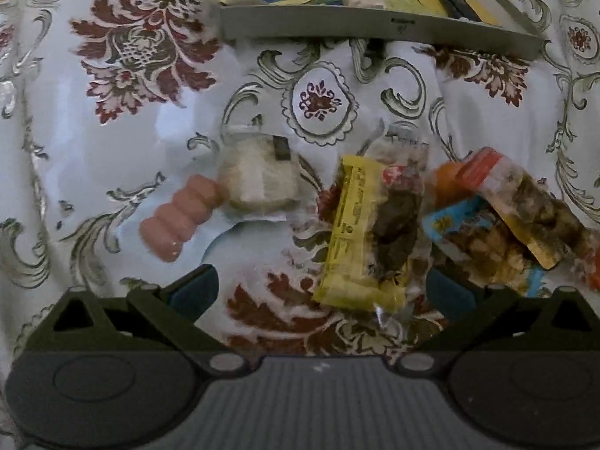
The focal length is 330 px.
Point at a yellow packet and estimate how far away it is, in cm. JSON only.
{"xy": [371, 231], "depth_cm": 19.4}
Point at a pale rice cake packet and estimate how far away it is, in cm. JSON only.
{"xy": [259, 176], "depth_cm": 19.2}
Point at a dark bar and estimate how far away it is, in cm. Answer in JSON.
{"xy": [456, 3], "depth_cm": 34.7}
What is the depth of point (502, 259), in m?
0.185
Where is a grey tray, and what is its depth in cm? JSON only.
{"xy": [381, 27], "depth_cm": 27.5}
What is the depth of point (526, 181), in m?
0.205
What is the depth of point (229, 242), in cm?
19.4
